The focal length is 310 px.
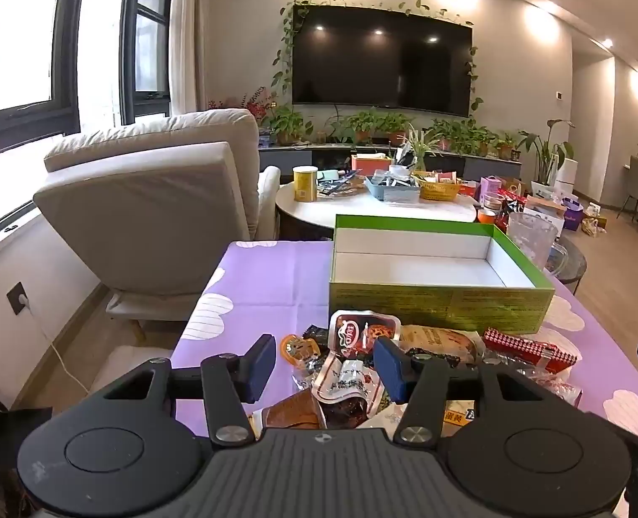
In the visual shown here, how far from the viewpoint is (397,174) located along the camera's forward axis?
1.178 m

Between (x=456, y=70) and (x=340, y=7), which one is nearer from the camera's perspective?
(x=340, y=7)

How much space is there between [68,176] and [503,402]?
812mm

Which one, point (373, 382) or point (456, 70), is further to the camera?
point (456, 70)

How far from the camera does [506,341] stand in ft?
0.774

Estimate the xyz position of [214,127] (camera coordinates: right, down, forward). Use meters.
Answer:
(-0.229, -0.290, 0.624)

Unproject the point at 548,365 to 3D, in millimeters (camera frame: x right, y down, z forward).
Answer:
(206, 94, 214)

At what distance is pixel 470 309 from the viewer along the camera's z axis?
12.55 inches

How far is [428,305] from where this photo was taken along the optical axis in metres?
0.321

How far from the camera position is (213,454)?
0.054 meters

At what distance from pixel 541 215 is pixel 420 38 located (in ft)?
7.198

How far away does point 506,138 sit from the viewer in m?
2.474

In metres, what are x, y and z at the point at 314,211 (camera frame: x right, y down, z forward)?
(-0.014, -0.154, 1.006)

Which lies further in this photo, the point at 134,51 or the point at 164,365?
the point at 134,51

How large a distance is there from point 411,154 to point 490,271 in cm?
107.3

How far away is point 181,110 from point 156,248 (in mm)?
1708

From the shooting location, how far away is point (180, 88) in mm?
1865

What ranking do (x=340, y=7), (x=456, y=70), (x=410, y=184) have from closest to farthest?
(x=410, y=184), (x=340, y=7), (x=456, y=70)

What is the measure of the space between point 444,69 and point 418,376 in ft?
9.562

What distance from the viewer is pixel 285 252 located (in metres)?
0.520

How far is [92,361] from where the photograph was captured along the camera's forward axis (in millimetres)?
887

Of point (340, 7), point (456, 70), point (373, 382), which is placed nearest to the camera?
point (373, 382)

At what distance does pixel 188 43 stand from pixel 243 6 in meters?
0.633
